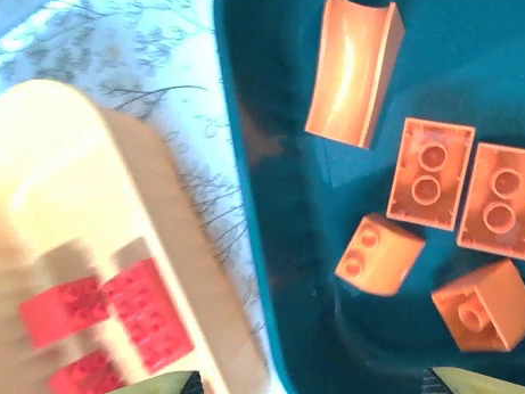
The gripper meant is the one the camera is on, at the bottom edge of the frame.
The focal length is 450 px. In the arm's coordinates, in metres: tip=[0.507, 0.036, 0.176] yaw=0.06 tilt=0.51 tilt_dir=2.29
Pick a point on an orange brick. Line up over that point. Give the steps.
Orange brick: at (435, 149)
Going straight down, the gripper lands at: (397, 279)
Error right in the picture ≈ 0.019 m
Error up in the picture ≈ 0.063 m
Picture right, in the arm's axes = (cos(yaw), sin(yaw)) = (cos(0.06), sin(0.06)) = (0.998, 0.060)
Picture up, in the arm's axes = (-sin(yaw), cos(yaw)) = (-0.060, 0.998)
Move = error right * picture right + error up * picture up = 0.019 * (0.998, 0.060) + 0.063 * (-0.060, 0.998) = (0.015, 0.064) m
New position = tip + move = (0.507, 0.036) + (0.015, 0.064) = (0.522, 0.100) m
Distance to move = sqrt(0.015^2 + 0.064^2) = 0.066 m
Already lined up (within 0.02 m)? 0.066 >= 0.02, so no
